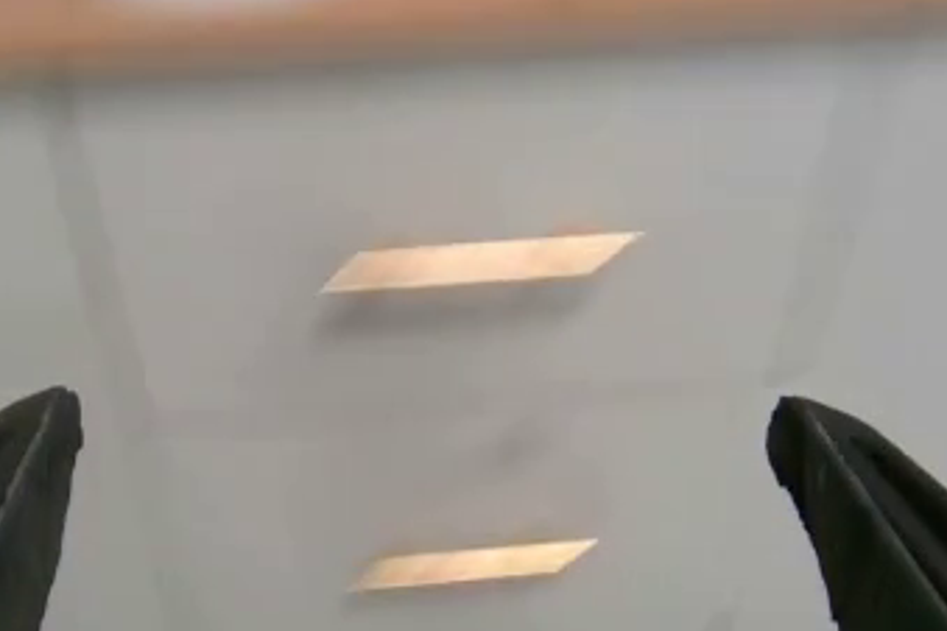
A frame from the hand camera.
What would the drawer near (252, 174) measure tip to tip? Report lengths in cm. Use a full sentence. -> The span of the drawer near (252, 174) along its longest direction is 39.4 cm.
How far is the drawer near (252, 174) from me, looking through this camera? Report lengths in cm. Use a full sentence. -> The camera is separated from the drawer near (252, 174) by 47.4 cm.
